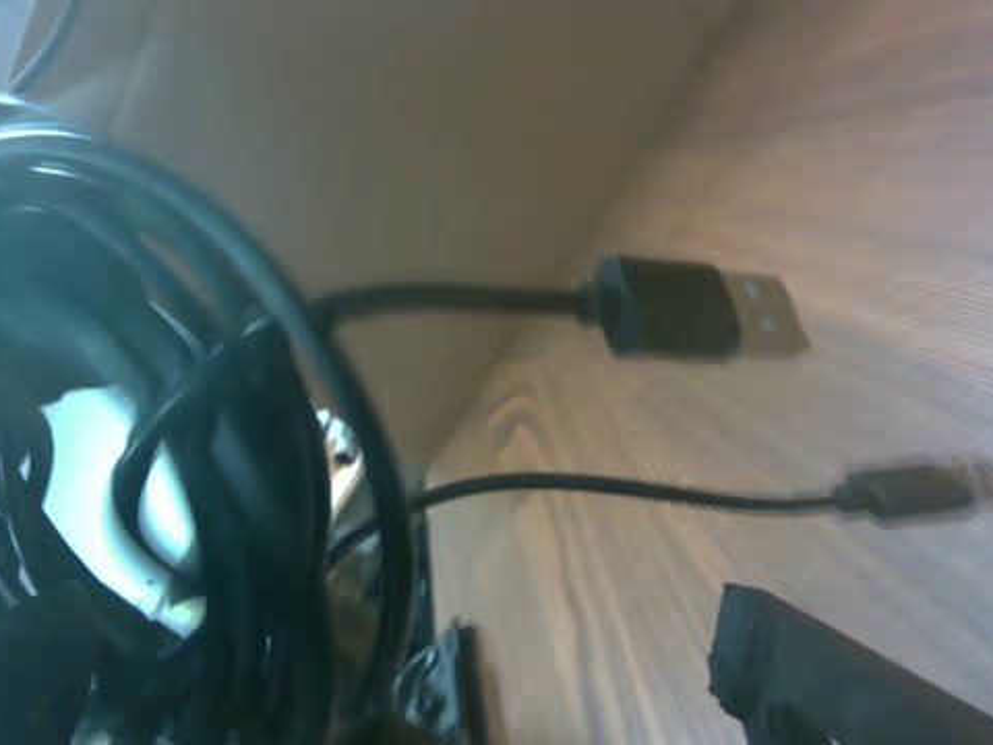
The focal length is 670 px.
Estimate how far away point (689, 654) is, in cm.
34.0
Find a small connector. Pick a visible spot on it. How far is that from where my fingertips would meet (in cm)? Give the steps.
Where the fingertips would meet: at (413, 617), depth ≈ 9.5 cm
Small connector: at (898, 493), depth ≈ 28.0 cm
Forward = object depth - fingertip depth = 28.0 - 9.5 = 18.5 cm
Right of the fingertips ≈ 20.4 cm
Down from the fingertips ≈ 1.7 cm
Distance = √(forward² + right² + down²) = √(18.5² + 20.4² + 1.7²) = 27.6 cm
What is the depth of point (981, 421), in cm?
26.3
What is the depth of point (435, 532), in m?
0.801
